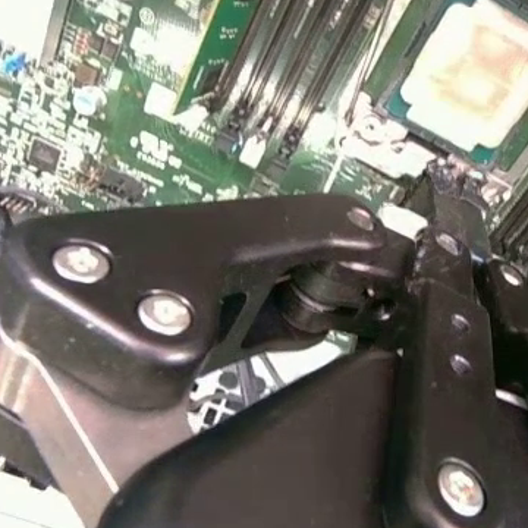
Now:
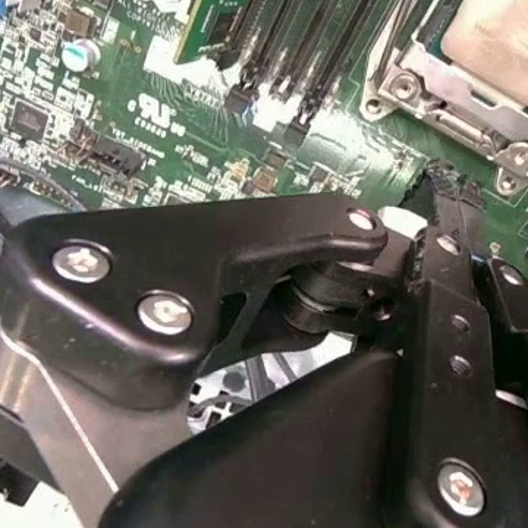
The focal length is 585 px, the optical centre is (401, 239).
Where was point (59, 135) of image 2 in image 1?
[70, 167]
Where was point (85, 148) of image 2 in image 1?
[94, 179]
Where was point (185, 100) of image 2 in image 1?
[181, 137]
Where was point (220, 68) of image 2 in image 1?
[211, 112]
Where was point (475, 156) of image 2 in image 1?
hidden
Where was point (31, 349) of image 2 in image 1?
on the gripper
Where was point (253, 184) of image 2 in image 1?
hidden
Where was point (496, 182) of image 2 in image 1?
hidden
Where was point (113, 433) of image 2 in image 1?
on the gripper
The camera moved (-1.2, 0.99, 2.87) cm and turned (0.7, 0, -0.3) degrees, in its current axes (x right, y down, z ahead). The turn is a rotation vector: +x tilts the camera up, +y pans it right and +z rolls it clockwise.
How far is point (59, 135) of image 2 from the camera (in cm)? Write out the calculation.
Same point in image 1: (70, 167)
Lens distortion: small
Without the rotation = (70, 167) rotated by (-0.7, 0, 0.3) degrees = (71, 173)
Disparity in y = 173 - 135 = 38 px
Pixels from centre = 173 - 239 = -66 px
Depth = (focal length × move down - pixels from centre × move ahead) / disparity = (585 × 0.99 - (-66) × 2.87) / 38 = (579.15 - (-189.42)) / 38 = 768.57 / 38 = 20.2 cm
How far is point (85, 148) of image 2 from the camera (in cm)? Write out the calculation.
Same point in image 1: (94, 179)
Lens distortion: small
Without the rotation = (94, 179) rotated by (-0.7, 0, 0.3) degrees = (95, 185)
Disparity in y = 185 - 148 = 37 px
Pixels from centre = 185 - 239 = -54 px
Depth = (focal length × move down - pixels from centre × move ahead) / disparity = (585 × 0.99 - (-54) × 2.87) / 37 = (579.15 - (-154.98)) / 37 = 734.13 / 37 = 19.8 cm
